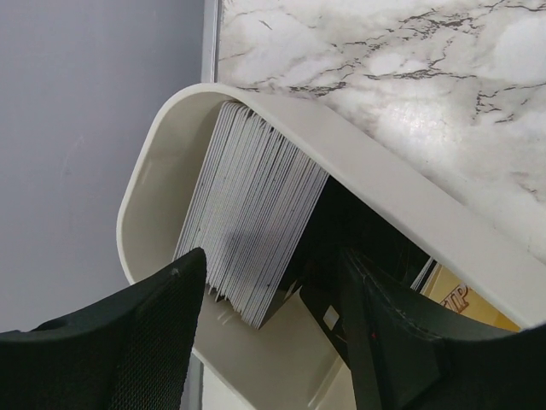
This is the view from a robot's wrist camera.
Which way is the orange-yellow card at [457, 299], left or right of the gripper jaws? right
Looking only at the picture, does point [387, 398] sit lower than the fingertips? yes
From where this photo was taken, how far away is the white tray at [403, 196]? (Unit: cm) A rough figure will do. 12
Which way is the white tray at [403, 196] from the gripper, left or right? right
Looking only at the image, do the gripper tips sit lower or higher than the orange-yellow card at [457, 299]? higher
